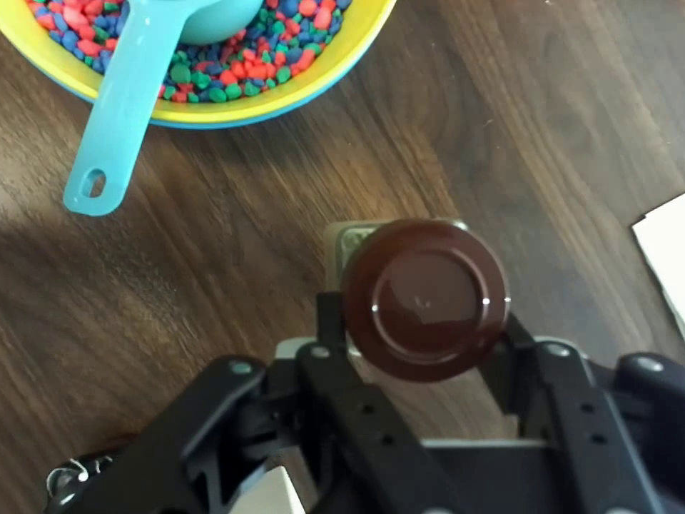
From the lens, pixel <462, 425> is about 29 centimetres away.
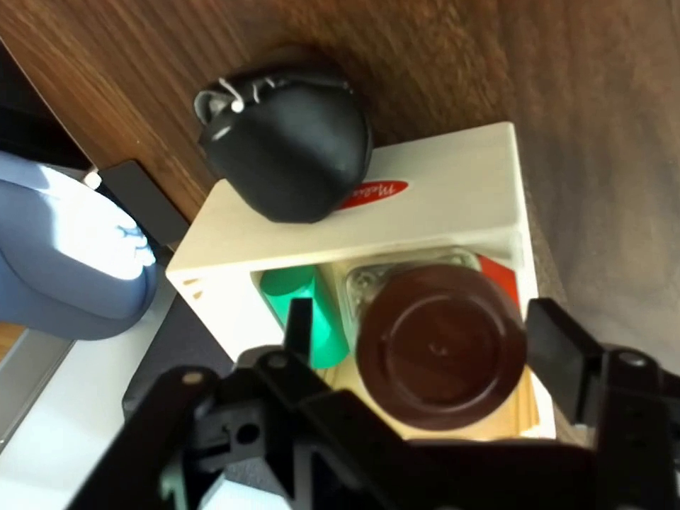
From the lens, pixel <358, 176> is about 18 centimetres away.
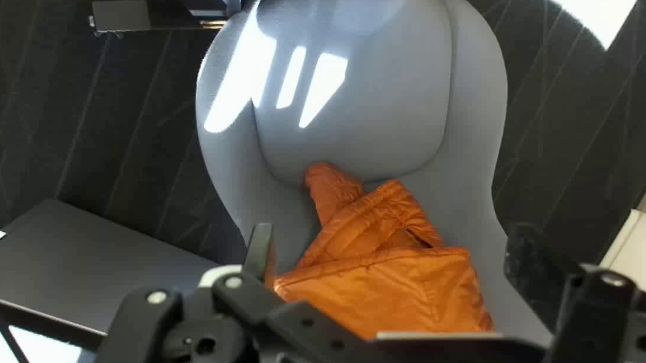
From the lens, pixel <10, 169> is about 120 centimetres away.
